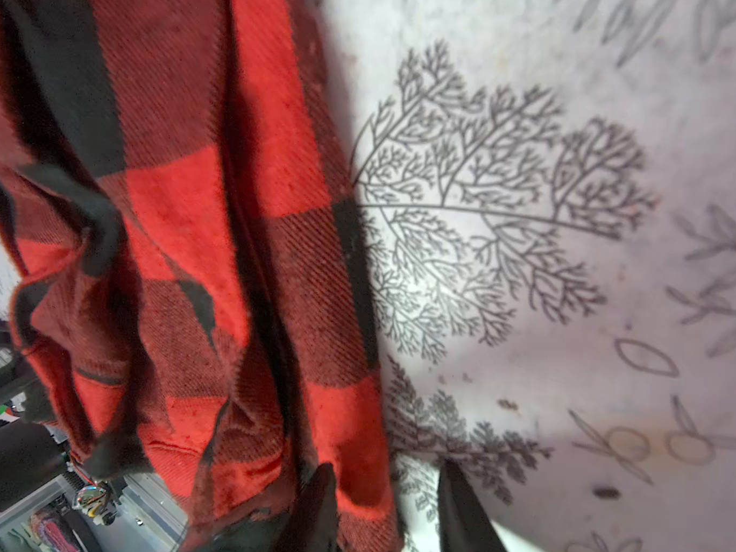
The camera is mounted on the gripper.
[request] Estimate the camera's range to the point at (160, 523).
[reply] roughly 29.5 centimeters
[request] Please tell me the depth of the point at (496, 24) as seen from the camera.
[reply] roughly 5.5 centimeters
[request] Roughly how far is the point at (496, 24) from the point at (195, 439) in the actual scene?
[reply] roughly 14.0 centimeters
[request] Does the point at (8, 99) or the point at (195, 439) sit farther from the camera?
[reply] the point at (195, 439)
[request] dist the point at (461, 496) to the point at (572, 236)?
[reply] roughly 5.6 centimeters
